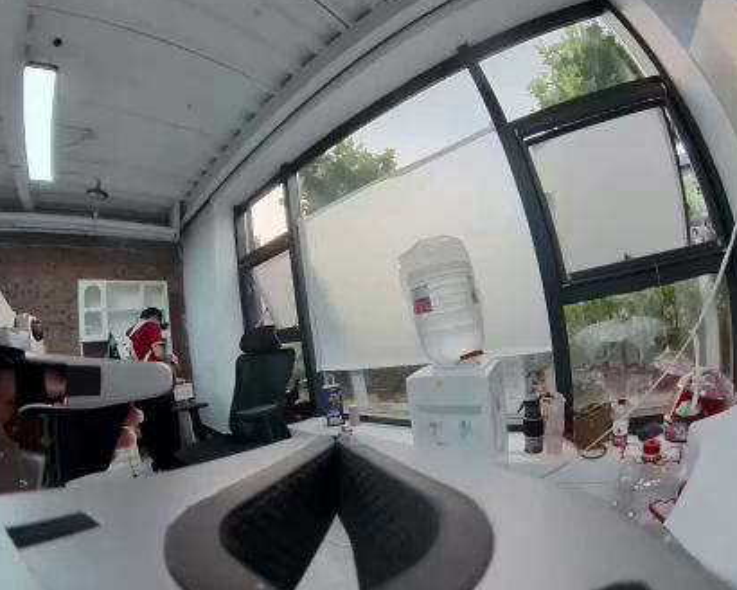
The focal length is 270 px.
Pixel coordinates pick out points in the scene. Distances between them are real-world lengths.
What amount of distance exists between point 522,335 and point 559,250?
1.458ft

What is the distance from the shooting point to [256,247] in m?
2.596

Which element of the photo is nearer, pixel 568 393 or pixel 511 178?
pixel 568 393

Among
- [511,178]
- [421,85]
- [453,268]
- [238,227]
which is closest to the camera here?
[453,268]

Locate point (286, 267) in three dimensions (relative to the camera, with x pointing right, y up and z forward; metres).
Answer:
(-0.724, 0.252, 2.344)

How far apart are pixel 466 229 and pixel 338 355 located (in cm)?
122.8

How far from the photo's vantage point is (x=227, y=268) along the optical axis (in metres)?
2.542

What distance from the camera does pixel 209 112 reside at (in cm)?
169.8

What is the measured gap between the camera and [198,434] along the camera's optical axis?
136.1 centimetres

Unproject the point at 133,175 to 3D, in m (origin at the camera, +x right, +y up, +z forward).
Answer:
(-2.291, 1.225, 2.012)

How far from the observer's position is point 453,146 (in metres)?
1.463

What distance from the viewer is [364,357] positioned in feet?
6.086

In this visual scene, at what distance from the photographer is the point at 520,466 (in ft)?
3.127

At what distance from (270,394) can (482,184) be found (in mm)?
1726

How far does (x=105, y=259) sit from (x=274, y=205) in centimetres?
211.1

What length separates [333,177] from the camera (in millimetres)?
2012

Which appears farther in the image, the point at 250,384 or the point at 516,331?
the point at 250,384

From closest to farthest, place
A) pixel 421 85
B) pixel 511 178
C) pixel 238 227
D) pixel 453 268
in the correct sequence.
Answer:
pixel 453 268 < pixel 511 178 < pixel 421 85 < pixel 238 227

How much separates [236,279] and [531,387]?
2663 mm

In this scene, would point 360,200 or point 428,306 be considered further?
point 360,200

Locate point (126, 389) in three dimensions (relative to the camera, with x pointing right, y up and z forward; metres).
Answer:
(-0.155, -0.061, 0.131)

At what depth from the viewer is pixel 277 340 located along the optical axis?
1.681 meters

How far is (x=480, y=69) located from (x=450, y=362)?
1594mm
